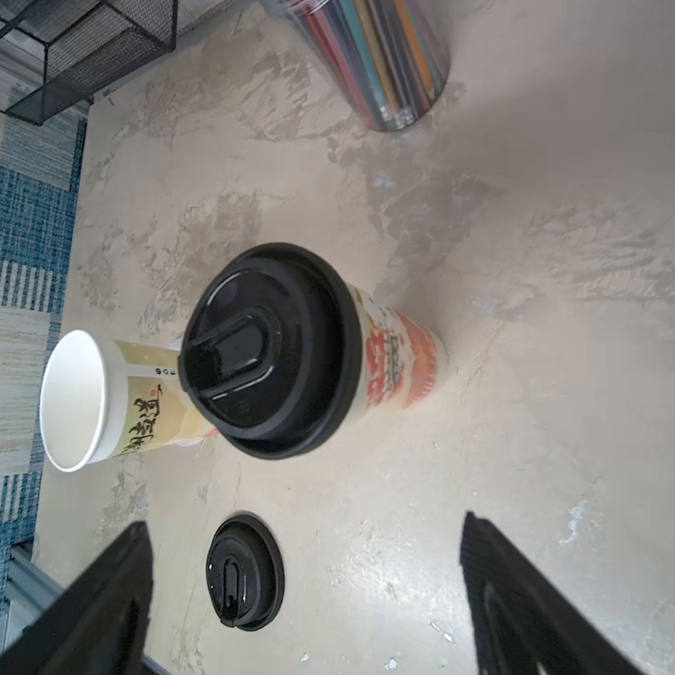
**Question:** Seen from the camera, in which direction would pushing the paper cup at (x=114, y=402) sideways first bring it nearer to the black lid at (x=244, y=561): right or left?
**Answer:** right

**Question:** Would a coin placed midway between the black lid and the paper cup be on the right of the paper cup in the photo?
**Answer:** yes

